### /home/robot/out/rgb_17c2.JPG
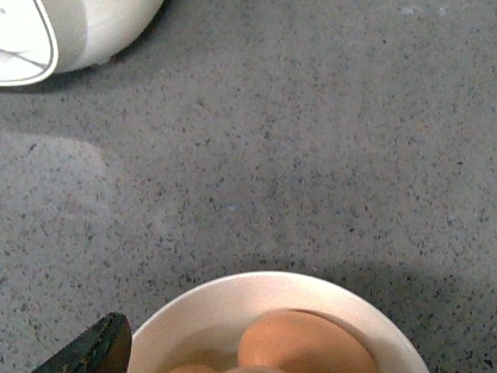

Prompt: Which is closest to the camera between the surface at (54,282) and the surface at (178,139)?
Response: surface at (54,282)

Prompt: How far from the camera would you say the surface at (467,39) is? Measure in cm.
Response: 30.7

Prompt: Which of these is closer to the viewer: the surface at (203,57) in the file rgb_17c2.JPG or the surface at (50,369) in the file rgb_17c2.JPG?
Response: surface at (50,369) in the file rgb_17c2.JPG

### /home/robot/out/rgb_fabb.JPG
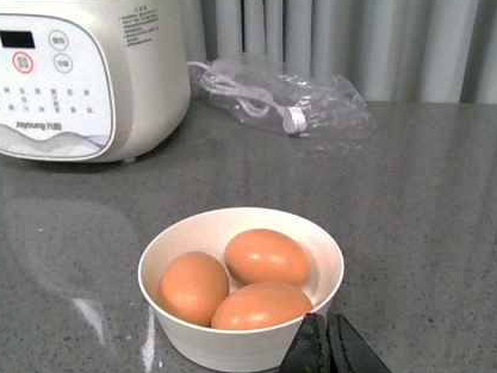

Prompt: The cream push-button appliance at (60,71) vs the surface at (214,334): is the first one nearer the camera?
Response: No

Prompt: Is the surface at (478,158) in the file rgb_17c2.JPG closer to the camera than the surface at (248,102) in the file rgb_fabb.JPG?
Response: Yes

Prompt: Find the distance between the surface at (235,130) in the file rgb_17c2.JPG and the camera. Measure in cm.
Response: 28.6

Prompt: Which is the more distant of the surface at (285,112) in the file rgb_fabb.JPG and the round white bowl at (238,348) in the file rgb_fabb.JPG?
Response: surface at (285,112) in the file rgb_fabb.JPG

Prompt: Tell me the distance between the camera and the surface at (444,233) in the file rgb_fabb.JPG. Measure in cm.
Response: 37.7

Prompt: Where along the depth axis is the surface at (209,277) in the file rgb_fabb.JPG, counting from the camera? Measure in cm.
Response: 27.1

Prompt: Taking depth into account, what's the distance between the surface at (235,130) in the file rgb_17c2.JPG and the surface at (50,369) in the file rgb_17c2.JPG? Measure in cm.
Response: 21.7

